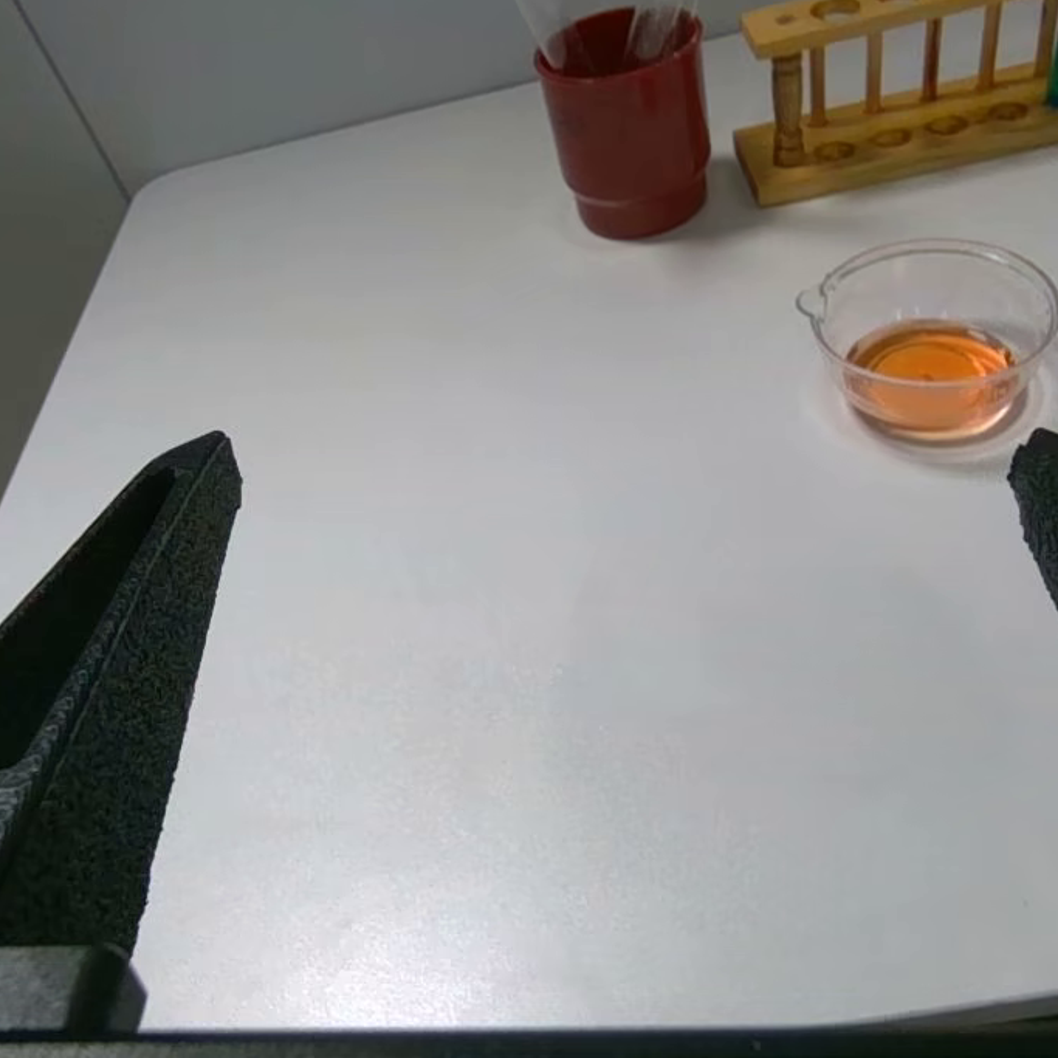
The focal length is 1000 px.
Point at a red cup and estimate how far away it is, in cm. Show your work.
Position in the image: (628, 110)
Opposite edges: (615, 10), (633, 237)
Apparent size = √((633 − 615)² + (237 − 10)²) = 228 px
Physical size ≈ 11.5 cm
Depth = focal length × physical size / apparent size = 1000 × 11.5 / 228 = 50.4 cm
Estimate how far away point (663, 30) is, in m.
0.471
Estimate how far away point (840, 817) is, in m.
0.284
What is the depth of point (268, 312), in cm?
54.6
